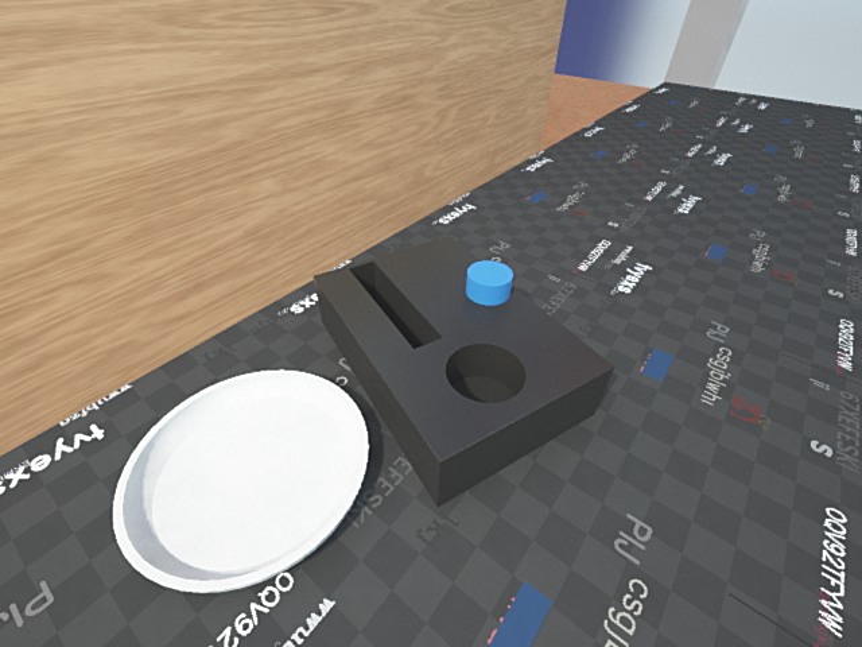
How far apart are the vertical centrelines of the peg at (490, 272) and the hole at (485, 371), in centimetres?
8 centimeters

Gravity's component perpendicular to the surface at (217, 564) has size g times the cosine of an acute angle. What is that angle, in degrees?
3°

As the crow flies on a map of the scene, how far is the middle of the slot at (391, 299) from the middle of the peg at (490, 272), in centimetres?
8 centimeters

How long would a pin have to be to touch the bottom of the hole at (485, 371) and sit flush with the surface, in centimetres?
3 centimeters

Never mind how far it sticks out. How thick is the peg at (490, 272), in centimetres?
3 centimeters

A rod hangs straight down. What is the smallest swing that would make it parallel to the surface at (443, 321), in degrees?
90°

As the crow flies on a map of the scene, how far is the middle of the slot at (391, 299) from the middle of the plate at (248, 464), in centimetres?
14 centimeters

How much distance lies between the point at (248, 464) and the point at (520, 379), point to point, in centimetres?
18 centimeters

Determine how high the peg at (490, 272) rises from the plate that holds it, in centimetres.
2 centimeters

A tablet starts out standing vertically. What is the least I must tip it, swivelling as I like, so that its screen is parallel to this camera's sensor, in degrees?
41°

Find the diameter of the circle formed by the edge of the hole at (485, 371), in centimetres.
5 centimeters

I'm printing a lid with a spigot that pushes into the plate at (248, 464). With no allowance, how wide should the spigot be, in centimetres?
13 centimeters

